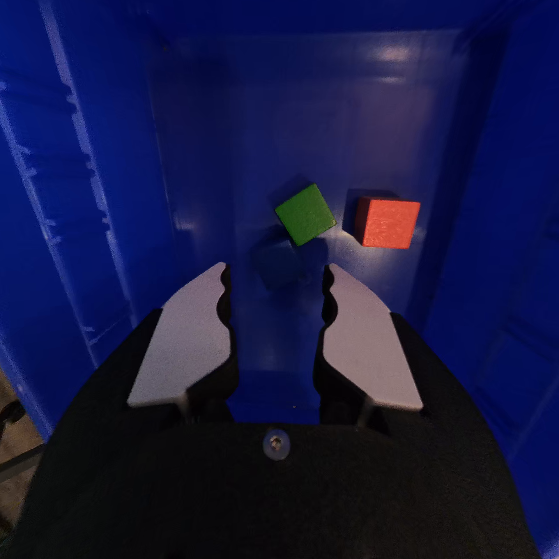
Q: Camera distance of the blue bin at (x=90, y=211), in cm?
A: It's about 10.2 cm away.
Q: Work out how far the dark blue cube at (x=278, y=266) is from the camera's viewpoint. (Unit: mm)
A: About 139 mm.
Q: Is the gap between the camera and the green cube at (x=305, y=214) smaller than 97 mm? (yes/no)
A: no
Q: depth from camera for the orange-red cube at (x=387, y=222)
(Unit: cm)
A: About 12.5 cm.
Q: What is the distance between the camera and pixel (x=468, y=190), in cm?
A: Roughly 13.7 cm.
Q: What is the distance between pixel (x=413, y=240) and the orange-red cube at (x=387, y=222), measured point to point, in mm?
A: Around 42 mm, point to point.
